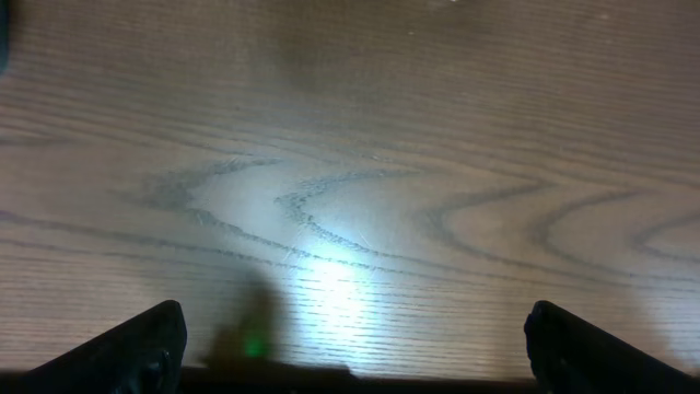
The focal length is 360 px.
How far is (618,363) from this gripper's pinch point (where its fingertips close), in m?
0.059

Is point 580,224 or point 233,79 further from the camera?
point 580,224

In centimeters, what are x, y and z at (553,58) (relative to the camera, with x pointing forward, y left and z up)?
(26.1, -15.0, 10.3)

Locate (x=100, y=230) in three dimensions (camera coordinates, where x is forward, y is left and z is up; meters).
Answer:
(0.262, 0.188, -0.024)

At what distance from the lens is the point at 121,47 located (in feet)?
0.757

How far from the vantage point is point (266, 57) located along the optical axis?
0.791 feet

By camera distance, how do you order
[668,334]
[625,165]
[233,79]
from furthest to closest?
[668,334] > [625,165] > [233,79]

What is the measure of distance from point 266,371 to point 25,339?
0.192m

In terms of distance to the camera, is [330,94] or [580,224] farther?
[580,224]

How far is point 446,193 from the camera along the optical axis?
0.282 meters

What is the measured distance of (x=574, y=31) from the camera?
0.257 m

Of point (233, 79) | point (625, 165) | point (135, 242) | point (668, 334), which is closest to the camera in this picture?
point (233, 79)

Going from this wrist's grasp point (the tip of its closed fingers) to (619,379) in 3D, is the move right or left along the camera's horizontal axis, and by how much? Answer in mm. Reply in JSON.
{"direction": "right", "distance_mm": 47}

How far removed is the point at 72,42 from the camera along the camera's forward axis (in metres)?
0.227

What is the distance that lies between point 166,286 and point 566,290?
13.52 inches

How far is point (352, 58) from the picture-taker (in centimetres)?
24.7

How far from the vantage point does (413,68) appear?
0.253 meters

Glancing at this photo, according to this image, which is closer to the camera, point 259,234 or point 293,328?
point 259,234

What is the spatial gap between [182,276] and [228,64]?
6.51 inches

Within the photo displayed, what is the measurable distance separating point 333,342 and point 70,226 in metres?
0.224

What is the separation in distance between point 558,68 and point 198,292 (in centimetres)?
32.8

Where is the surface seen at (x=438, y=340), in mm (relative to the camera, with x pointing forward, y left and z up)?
(321, -78, -129)

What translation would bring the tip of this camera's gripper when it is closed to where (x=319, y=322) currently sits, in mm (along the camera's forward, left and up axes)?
(207, 26, -72)

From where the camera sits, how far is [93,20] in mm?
225

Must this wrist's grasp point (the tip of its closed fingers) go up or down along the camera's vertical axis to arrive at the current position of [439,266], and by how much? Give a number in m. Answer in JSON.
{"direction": "down", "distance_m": 0.024}

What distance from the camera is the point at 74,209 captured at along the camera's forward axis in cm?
25.6

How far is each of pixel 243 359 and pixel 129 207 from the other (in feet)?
0.514
